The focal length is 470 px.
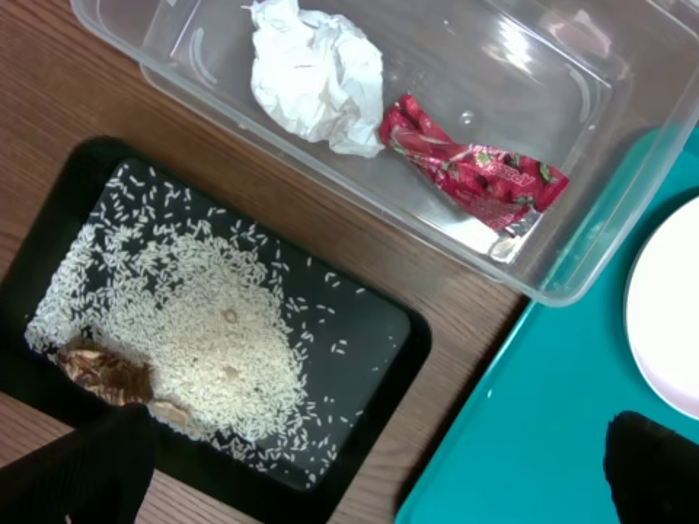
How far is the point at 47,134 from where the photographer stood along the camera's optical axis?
0.352m

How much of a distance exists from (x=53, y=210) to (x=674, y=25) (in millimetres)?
418

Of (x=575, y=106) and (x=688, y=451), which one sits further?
(x=575, y=106)

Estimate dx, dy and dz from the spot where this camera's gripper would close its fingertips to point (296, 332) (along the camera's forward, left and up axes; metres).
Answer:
(0.266, 0.045, -0.019)

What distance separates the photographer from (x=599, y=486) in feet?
1.215

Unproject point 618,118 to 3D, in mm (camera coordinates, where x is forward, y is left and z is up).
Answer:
(340, -202, 108)

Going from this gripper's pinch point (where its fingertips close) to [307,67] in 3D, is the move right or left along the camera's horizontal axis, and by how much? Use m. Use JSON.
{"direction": "left", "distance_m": 0.032}

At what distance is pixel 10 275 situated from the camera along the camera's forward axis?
0.356m

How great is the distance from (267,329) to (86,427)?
0.280 m

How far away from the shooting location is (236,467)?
0.372 m

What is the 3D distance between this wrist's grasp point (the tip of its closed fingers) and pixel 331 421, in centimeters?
28.8

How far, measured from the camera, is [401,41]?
340 mm

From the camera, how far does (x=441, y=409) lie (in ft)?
1.210

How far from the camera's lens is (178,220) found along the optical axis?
1.163 ft

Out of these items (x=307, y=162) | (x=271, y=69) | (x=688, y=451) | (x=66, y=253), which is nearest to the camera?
(x=688, y=451)

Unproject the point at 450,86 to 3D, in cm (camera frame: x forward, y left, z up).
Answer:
(34.3, -7.5, 12.9)

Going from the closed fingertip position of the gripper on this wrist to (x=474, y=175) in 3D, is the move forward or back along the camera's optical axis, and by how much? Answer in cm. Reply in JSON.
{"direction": "forward", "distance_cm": 21.6}

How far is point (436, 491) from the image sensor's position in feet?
1.218

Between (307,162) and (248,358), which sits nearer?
(307,162)

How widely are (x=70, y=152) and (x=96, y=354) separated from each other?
5.78 inches

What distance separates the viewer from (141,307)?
360mm

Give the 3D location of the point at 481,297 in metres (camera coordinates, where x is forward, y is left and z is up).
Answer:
(0.361, -0.103, -0.028)

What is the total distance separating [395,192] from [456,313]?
104 millimetres

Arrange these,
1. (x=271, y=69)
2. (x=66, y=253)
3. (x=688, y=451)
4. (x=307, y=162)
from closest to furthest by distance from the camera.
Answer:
(x=688, y=451), (x=271, y=69), (x=307, y=162), (x=66, y=253)

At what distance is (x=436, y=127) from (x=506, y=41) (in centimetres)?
8.5

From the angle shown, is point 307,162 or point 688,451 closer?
point 688,451

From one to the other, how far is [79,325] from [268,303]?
0.459 ft
